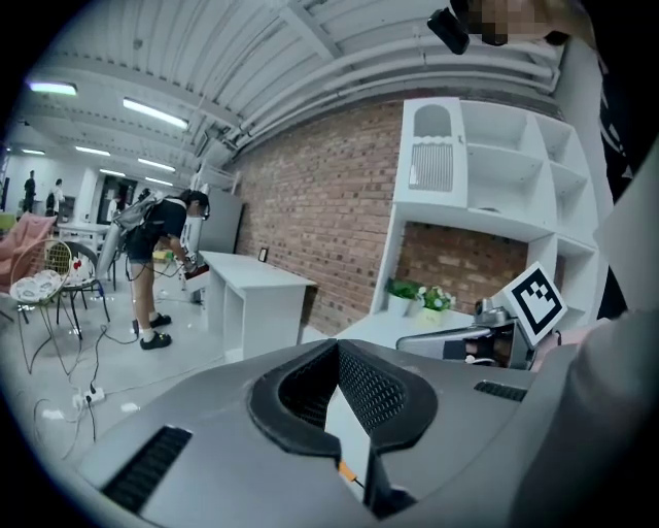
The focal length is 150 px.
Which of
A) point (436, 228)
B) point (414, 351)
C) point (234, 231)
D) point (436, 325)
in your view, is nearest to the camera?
point (414, 351)

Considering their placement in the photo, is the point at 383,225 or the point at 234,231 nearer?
the point at 383,225

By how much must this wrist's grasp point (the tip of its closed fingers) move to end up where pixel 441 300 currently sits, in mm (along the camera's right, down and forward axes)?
(465, 112, 487)

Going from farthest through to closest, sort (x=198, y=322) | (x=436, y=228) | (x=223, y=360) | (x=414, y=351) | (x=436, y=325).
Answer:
(x=198, y=322), (x=223, y=360), (x=436, y=228), (x=436, y=325), (x=414, y=351)

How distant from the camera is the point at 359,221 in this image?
1.051 metres

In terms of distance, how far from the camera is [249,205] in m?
1.911

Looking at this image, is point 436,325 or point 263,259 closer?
point 436,325

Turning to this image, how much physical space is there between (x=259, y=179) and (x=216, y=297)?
1.550 m

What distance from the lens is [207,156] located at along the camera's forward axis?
93.64 inches

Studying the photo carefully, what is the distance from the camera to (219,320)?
130.1 cm

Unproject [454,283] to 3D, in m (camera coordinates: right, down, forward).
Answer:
(0.659, 0.109, 0.721)

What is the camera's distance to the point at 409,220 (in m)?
0.819

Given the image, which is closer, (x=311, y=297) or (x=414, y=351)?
(x=414, y=351)

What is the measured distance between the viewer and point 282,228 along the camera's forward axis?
4.847 ft

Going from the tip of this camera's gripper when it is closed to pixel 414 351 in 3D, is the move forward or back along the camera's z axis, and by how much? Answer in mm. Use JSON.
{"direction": "forward", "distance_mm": 36}

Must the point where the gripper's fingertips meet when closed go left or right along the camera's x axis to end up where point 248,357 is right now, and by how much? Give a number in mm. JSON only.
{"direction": "left", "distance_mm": 518}

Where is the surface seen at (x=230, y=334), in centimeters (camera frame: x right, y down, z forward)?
(-77.6, 53.9, 98.7)

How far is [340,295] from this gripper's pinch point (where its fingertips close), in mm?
1004

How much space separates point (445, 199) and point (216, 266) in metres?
1.361

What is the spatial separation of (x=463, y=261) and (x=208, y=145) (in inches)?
157.69

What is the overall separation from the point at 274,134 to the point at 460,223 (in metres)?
2.530

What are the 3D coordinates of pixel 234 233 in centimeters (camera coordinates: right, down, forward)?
(-134.9, -40.1, 189.7)

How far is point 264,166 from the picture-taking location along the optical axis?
1.818m

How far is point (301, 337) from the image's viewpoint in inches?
48.09

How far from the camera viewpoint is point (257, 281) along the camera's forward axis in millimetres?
883

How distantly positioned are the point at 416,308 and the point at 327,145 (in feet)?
4.914

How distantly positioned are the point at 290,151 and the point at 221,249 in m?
1.499
